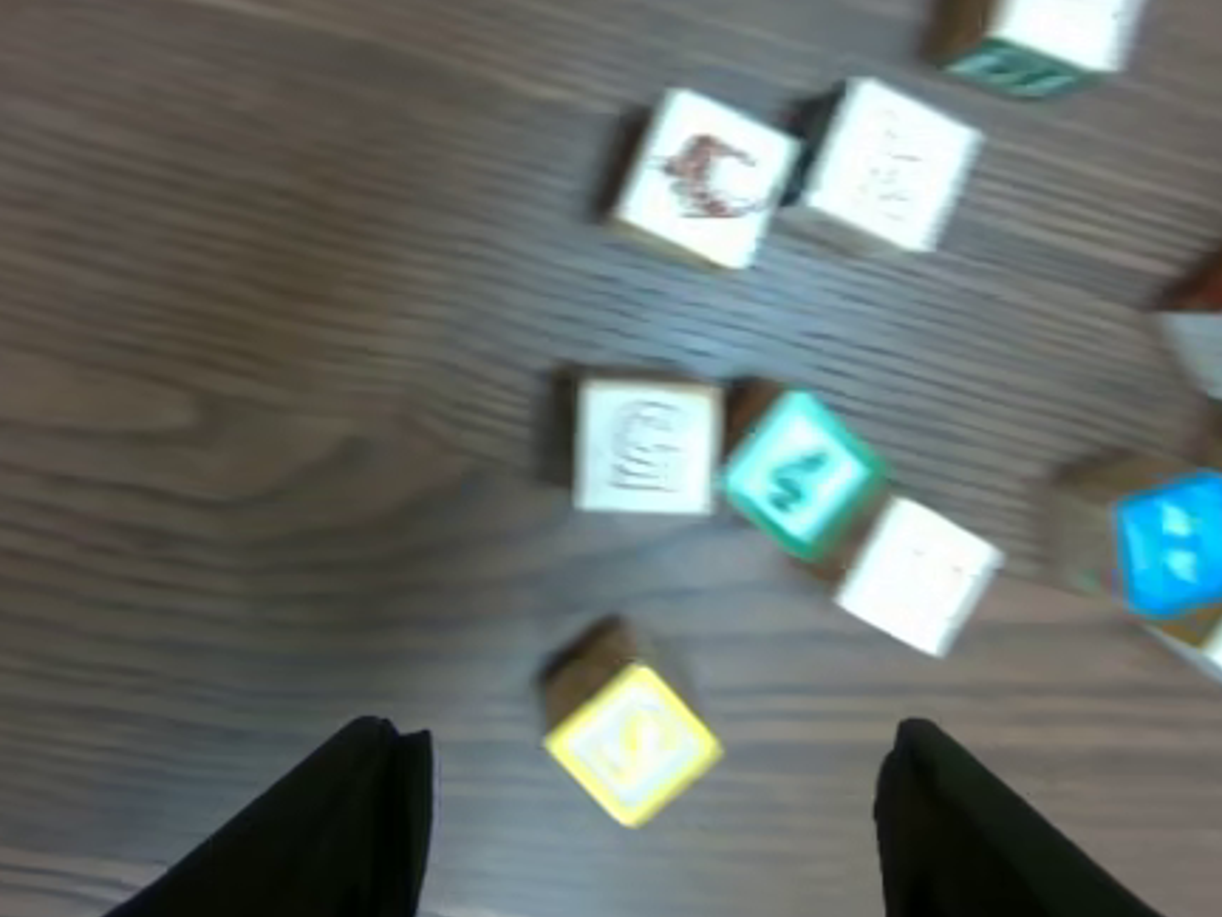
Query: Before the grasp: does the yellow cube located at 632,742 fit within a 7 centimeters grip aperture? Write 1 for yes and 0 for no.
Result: 1
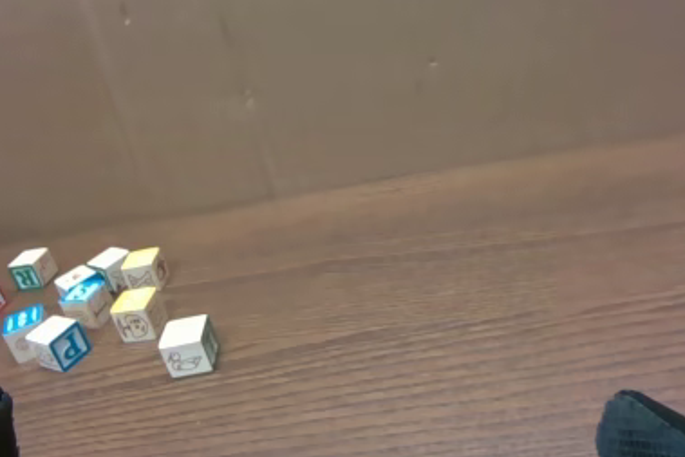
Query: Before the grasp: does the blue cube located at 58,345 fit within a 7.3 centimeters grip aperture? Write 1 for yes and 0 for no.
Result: 1
